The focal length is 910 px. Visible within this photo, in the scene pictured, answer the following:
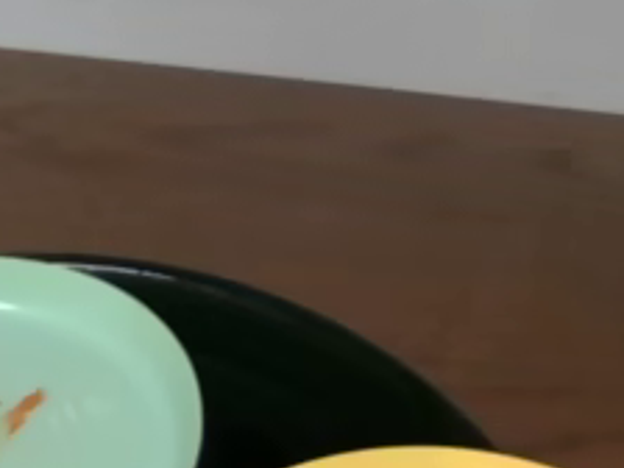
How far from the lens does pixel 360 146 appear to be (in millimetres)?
560

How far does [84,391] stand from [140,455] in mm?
39

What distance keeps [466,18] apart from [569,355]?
0.276 m

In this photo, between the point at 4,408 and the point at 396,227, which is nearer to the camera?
the point at 4,408

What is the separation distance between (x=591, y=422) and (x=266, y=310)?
13.8cm

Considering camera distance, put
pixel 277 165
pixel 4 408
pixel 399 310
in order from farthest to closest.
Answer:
pixel 277 165 → pixel 399 310 → pixel 4 408

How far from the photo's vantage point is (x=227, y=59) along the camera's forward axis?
62.1cm

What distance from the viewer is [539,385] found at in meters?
0.382

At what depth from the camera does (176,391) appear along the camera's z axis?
1.094 feet

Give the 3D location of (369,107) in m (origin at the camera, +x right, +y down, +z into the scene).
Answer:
(0.038, -0.086, 0.610)

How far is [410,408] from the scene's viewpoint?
13.36 inches

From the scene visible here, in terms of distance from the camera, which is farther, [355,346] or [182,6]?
[182,6]

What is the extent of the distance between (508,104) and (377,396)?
1.120 ft

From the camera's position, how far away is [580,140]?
1.954 feet

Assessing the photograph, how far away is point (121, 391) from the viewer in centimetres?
34.1

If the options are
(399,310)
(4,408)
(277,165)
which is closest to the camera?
(4,408)

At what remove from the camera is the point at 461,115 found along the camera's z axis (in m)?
0.610

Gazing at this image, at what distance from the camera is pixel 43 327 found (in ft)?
1.180

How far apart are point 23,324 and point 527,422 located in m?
0.204

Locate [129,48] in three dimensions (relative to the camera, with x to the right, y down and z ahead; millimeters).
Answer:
(-127, -129, 621)

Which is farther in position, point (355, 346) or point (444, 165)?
point (444, 165)

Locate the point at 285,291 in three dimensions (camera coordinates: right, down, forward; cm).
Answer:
(-1.2, 2.6, 42.2)

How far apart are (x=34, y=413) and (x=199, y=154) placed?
233 millimetres
